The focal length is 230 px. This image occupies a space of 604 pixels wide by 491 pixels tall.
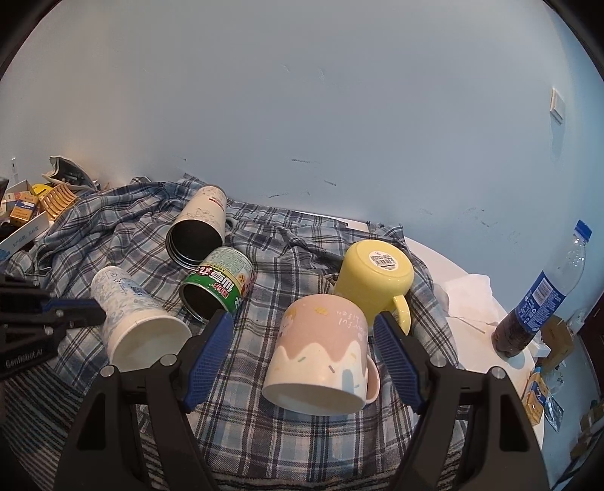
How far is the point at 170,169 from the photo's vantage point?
45.5 cm

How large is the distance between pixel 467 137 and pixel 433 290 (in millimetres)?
371

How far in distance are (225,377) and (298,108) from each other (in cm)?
44.0

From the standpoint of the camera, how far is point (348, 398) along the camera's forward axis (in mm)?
139

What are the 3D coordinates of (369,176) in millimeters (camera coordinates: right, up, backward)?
(143, 158, -453)

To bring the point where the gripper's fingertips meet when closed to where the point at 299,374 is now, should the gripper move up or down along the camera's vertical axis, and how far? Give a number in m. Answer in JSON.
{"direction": "down", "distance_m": 0.045}

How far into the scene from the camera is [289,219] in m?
0.467

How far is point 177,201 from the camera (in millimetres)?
424

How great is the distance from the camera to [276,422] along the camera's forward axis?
16.8 cm

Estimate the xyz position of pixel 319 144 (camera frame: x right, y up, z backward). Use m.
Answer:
(0.037, 0.212, -0.421)

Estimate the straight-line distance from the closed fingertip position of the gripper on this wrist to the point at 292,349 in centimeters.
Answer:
4.7

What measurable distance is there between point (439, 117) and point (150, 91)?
62.4cm

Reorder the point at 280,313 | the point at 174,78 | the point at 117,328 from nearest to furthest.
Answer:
1. the point at 117,328
2. the point at 280,313
3. the point at 174,78

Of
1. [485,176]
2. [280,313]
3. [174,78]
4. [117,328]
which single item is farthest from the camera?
[485,176]

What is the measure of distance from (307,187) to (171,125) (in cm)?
33.9

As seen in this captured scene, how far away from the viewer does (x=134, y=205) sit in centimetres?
38.7

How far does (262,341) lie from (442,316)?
0.698ft

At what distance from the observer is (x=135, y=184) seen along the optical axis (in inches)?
15.30

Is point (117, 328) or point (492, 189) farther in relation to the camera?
point (492, 189)

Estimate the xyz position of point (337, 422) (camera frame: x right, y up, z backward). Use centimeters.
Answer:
(3.4, -15.9, -17.2)

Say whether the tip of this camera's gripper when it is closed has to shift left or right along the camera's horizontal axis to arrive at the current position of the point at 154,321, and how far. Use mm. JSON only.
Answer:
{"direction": "left", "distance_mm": 116}

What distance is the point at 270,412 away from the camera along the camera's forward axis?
175mm

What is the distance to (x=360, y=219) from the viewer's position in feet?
1.683

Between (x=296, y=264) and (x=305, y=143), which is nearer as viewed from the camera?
(x=296, y=264)

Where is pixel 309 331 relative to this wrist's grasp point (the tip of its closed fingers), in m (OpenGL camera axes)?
(0.006, -0.023, -0.040)

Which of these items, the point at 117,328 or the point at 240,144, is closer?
the point at 117,328

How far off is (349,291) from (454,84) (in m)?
0.473
